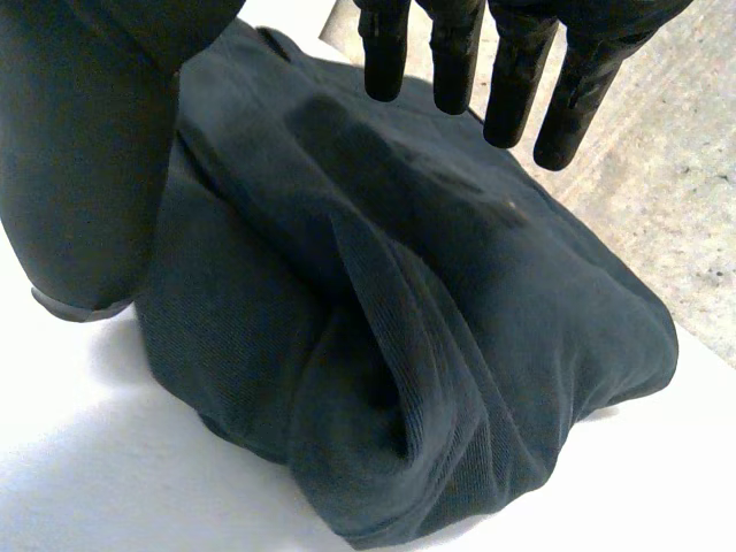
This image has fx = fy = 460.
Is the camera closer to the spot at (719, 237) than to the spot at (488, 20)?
yes
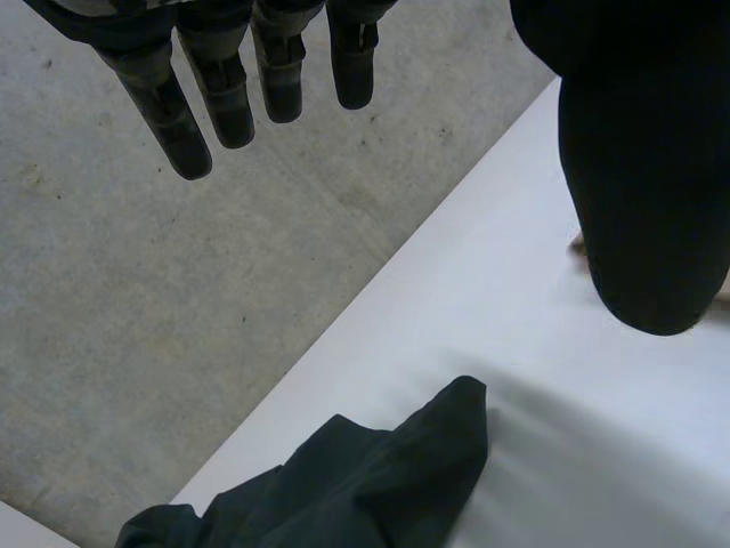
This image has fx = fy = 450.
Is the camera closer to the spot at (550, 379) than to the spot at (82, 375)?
yes
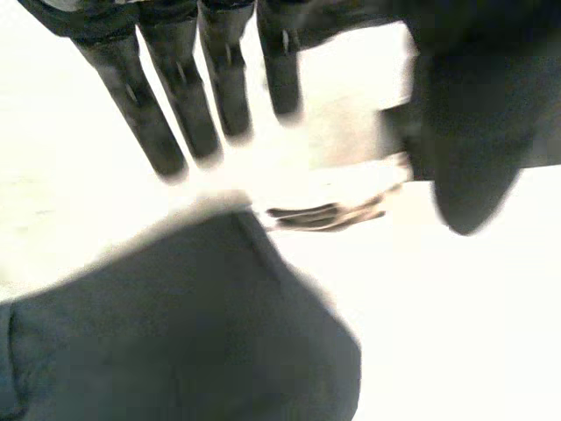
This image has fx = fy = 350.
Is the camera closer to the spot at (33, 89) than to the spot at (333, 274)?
no
